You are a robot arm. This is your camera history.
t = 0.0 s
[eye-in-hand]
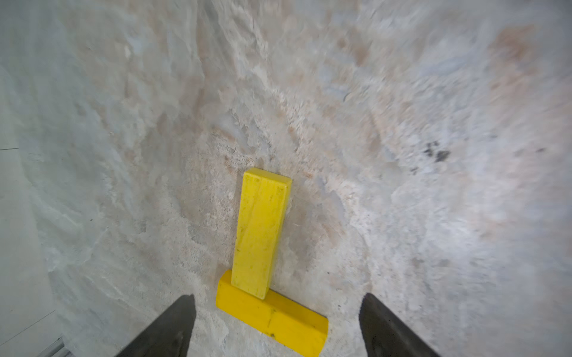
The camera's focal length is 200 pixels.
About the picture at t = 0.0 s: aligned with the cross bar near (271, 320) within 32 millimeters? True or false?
false

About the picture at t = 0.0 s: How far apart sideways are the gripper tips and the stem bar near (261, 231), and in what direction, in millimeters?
Maybe 10 millimeters to the left.

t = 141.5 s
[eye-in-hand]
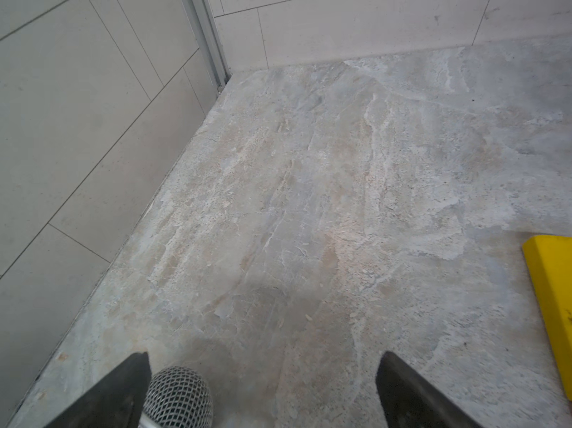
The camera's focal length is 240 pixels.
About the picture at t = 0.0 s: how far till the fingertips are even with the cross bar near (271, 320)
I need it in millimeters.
About 26 millimeters along the axis.

